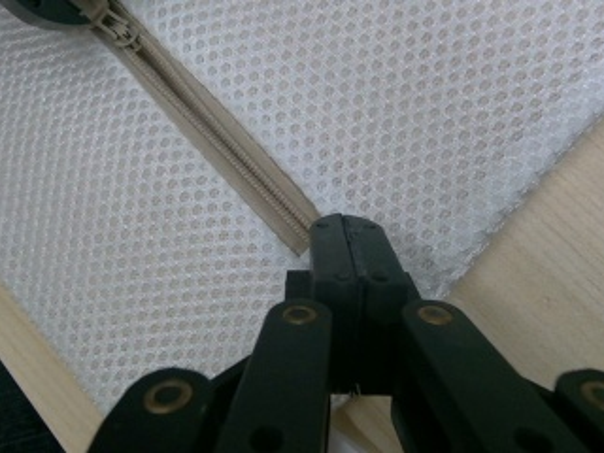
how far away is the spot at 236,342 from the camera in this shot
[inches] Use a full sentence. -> From where the picture was taken, the spot at 236,342 is about 4.0 inches away.
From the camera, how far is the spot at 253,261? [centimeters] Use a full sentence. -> The camera is separated from the spot at 253,261 by 11.6 centimeters.
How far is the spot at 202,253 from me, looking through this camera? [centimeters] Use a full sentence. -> Measured from the camera, the spot at 202,253 is 12.1 centimeters away.
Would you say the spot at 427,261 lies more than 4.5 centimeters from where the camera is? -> yes
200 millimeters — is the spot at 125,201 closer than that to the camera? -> yes
